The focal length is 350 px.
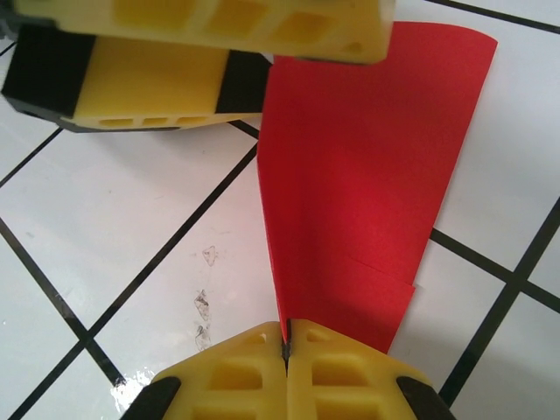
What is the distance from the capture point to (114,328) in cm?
12.1

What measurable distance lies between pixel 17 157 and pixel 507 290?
0.715 feet

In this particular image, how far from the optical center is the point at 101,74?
93 mm

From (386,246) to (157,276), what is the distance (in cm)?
8.1

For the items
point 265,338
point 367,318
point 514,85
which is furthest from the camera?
point 514,85

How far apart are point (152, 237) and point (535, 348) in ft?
0.420

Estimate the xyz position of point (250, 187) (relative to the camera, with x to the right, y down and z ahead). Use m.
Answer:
(-0.011, -0.010, 0.134)

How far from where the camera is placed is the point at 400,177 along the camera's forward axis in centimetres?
11.9

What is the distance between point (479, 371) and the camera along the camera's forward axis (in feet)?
0.302

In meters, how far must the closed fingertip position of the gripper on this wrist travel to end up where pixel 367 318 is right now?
0.026

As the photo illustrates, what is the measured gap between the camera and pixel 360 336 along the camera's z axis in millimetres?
102

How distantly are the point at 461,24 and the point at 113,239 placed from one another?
0.559ft

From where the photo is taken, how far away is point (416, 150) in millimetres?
122

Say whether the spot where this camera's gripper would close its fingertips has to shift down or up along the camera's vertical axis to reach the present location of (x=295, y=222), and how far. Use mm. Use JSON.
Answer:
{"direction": "up", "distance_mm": 31}

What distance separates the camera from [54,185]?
159 mm

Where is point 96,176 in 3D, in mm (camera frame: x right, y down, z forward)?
(-83, -17, 155)

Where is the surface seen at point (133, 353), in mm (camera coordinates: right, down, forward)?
(-49, 47, 116)

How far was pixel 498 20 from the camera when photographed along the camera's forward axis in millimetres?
142

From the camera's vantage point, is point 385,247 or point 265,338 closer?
point 265,338

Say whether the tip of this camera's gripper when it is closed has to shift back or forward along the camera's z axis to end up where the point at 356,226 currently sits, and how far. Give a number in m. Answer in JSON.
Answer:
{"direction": "forward", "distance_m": 0.022}

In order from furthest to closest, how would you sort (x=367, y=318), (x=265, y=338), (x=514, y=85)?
(x=514, y=85), (x=367, y=318), (x=265, y=338)

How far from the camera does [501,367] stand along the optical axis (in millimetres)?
91

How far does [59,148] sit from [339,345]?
0.165 m

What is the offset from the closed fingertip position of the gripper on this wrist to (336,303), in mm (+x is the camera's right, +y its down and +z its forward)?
(15, -7, 14)

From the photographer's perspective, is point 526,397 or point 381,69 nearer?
point 526,397

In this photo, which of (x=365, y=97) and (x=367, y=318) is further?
(x=365, y=97)
